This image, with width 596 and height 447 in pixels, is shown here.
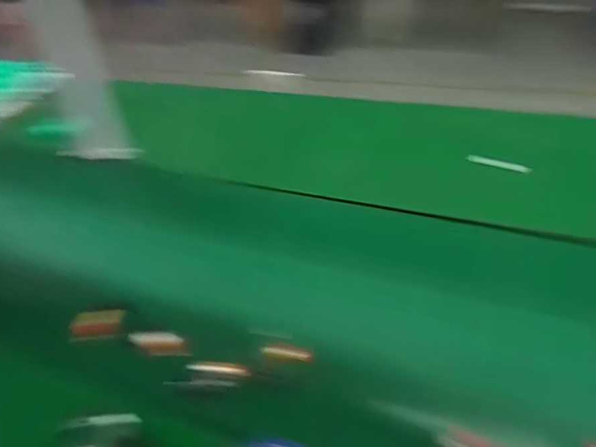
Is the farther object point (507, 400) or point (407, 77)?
point (407, 77)

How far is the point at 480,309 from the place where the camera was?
29.09 inches

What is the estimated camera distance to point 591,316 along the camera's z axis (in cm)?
65.8

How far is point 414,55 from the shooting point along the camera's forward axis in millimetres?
2532

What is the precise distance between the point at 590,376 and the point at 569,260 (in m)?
0.164

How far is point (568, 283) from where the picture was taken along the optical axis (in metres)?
0.684

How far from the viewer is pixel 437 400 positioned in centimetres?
71.5

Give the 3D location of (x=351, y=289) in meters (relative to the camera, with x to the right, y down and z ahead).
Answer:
(0.093, 0.116, 0.776)

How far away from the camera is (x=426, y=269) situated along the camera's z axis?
2.547 feet

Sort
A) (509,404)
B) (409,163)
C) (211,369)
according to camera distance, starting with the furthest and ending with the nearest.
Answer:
(409,163), (509,404), (211,369)

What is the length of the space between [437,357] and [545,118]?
42.5cm

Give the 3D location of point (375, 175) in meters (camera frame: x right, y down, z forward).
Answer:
(0.138, -0.086, 0.803)

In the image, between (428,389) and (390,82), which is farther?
(390,82)

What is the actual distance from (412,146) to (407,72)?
194.5cm

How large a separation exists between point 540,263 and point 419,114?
310 mm

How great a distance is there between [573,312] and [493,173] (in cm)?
25.0

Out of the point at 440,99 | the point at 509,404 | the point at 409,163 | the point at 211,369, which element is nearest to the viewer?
the point at 211,369

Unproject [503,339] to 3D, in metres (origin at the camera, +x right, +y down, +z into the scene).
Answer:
(0.319, 0.181, 0.713)

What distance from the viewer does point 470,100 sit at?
2492mm

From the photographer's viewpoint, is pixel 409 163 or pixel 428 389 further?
pixel 409 163

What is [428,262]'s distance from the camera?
77.9cm

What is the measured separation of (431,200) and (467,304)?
0.188 meters

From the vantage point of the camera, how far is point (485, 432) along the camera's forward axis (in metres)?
0.683
